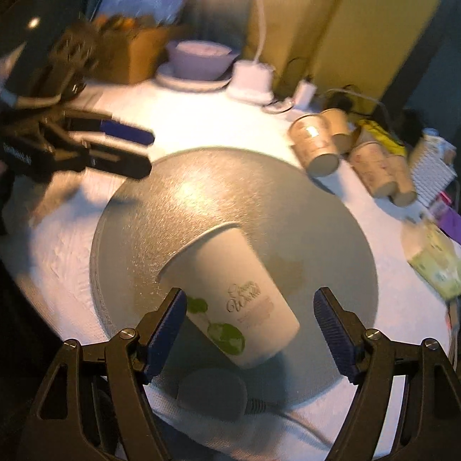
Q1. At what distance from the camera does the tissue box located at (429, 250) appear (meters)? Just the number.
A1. 0.233

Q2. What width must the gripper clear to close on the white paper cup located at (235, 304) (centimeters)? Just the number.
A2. 5.6

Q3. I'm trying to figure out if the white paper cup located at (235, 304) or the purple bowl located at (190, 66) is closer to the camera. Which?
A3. white paper cup

